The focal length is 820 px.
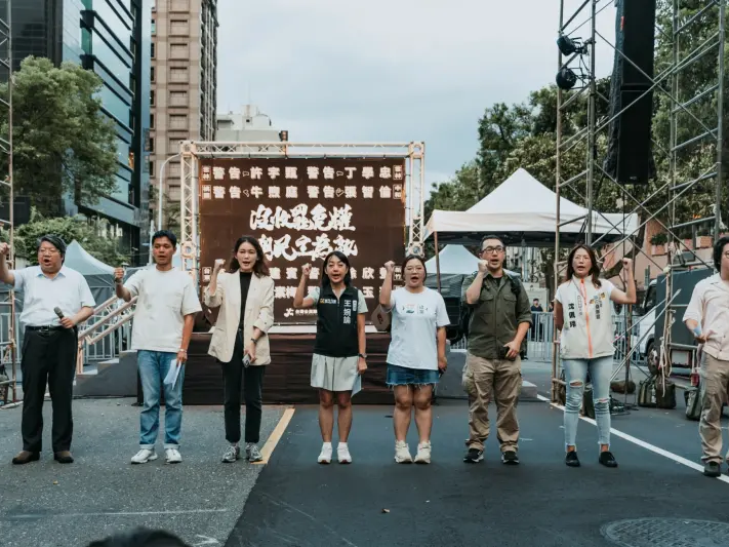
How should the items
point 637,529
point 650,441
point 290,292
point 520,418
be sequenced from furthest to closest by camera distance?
point 290,292 → point 520,418 → point 650,441 → point 637,529

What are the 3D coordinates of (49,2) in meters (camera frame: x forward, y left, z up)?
(47.76, 18.24, 15.69)

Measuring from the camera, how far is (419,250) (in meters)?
12.1

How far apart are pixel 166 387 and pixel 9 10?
7646 millimetres

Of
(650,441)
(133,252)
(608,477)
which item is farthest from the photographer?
(133,252)

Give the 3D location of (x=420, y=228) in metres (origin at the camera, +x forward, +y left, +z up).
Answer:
(12.38, -0.86, 0.68)

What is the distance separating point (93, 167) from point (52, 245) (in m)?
32.7

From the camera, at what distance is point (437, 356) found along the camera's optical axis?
7070 mm

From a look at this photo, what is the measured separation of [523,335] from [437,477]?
148 cm

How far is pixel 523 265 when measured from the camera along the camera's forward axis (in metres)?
36.9

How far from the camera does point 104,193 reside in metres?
41.0

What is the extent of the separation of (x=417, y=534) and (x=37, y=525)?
7.56 ft

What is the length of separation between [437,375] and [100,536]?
10.5 ft

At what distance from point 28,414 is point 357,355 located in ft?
9.20

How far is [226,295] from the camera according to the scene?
697 centimetres

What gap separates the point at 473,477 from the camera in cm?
640

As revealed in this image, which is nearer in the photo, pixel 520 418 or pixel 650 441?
pixel 650 441

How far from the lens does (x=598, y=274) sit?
710 centimetres

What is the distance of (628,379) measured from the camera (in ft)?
38.4

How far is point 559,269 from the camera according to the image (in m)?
11.4

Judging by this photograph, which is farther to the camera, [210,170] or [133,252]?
[133,252]

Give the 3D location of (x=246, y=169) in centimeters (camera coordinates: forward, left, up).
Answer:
(1255, 180, 159)

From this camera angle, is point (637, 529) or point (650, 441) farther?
point (650, 441)
